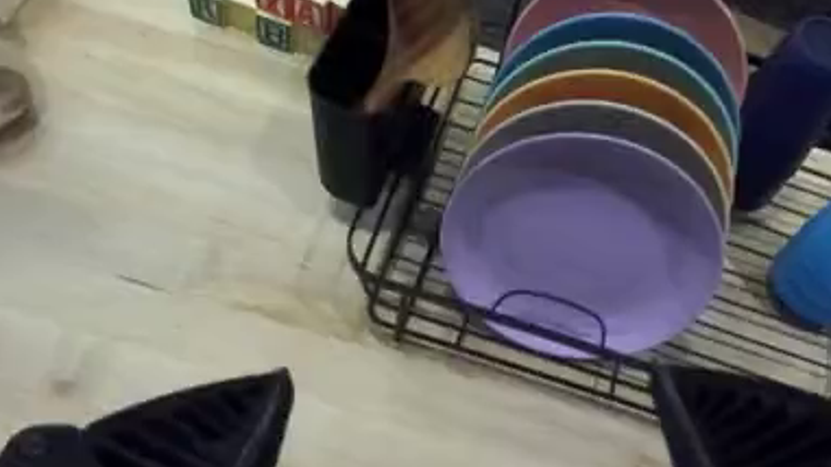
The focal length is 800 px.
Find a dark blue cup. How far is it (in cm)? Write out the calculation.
Location: (803, 81)
Endpoints: (749, 88), (821, 136)
Size in the image = √((821 - 749)² + (136 - 88)²) = 87 px
Actual size ≈ 6.2 cm
Depth = focal length · actual size / size in the image = 800 · 6.2 / 87 = 57.0 cm
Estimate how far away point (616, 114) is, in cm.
44.6
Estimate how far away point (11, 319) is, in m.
0.51
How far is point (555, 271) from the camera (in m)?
0.53
